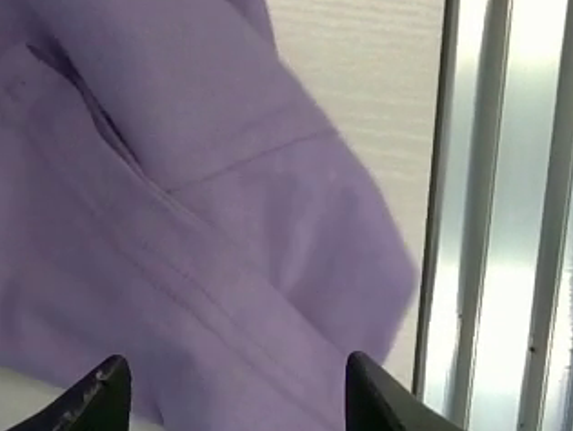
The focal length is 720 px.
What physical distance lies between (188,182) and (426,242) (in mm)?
85

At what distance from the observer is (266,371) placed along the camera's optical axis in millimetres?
238

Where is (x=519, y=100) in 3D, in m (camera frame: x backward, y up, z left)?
(-0.251, 0.038, -0.079)

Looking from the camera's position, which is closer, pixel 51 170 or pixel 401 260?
pixel 51 170

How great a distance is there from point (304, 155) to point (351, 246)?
3.4 cm

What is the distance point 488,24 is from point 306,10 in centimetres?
6.2

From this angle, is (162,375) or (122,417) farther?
(162,375)

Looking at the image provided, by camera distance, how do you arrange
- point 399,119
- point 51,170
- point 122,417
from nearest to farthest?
point 122,417, point 51,170, point 399,119

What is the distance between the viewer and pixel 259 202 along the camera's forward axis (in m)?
0.23

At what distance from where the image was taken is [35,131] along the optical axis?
0.21m

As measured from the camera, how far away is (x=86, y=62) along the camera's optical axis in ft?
0.70

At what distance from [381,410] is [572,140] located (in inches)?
6.92

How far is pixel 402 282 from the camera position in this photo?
247 millimetres

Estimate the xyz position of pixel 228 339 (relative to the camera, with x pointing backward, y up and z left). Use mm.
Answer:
(-233, -41, 19)

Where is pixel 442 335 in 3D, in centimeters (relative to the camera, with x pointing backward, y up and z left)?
(-25.3, -4.3, -5.5)

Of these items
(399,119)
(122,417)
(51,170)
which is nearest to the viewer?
(122,417)

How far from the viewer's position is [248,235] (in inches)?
9.12

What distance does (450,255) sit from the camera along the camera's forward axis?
0.821ft

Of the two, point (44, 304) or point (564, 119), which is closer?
point (44, 304)

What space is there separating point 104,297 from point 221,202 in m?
0.05

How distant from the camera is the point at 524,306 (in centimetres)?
25.9

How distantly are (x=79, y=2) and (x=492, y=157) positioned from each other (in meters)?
0.14

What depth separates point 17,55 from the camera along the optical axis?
209mm
